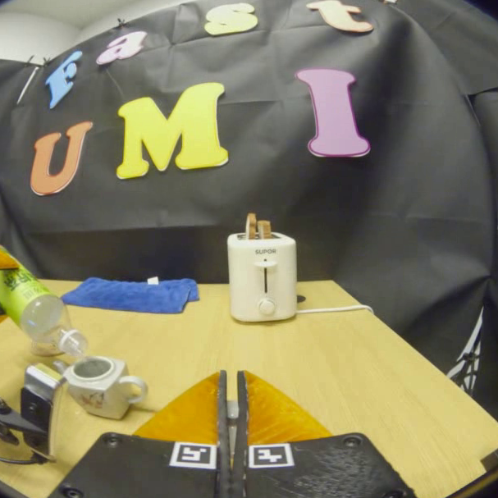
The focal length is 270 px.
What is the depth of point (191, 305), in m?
0.606
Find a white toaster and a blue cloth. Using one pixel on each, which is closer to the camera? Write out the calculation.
White toaster: at (261, 258), depth ≈ 46.5 cm
Blue cloth: at (140, 297), depth ≈ 62.9 cm
Depths: 46.5 < 62.9
Closer to the camera: white toaster
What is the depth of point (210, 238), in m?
0.732
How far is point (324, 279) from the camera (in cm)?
73.5
